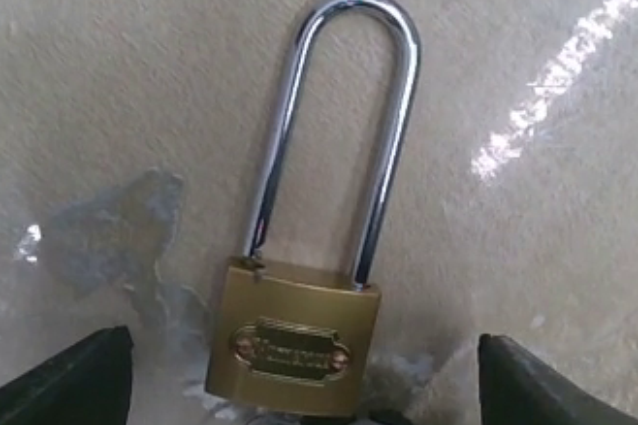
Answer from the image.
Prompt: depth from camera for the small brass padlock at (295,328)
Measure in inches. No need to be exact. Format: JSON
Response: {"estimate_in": 6}

